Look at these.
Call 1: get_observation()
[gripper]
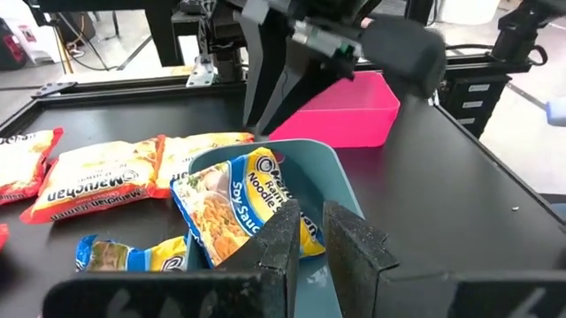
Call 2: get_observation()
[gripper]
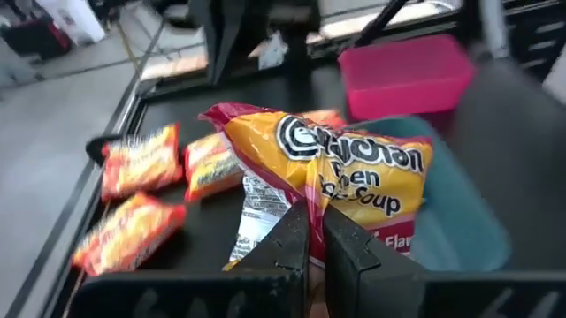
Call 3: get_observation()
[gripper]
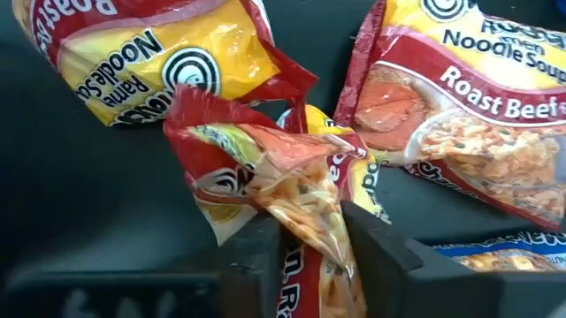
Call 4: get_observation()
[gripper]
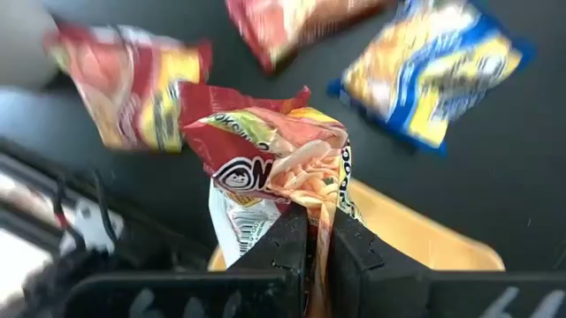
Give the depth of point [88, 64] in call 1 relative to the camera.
3048 mm
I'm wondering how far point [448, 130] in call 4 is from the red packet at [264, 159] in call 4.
255 mm
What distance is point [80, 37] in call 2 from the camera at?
3293 mm
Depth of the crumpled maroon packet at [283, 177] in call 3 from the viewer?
83 mm
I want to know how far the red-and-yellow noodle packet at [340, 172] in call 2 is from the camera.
102 mm
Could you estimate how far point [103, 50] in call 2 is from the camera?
3121 mm
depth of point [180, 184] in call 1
251 mm
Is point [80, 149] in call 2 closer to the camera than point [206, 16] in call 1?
no
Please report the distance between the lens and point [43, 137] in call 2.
2223 mm
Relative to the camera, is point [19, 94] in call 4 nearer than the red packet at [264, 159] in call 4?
no
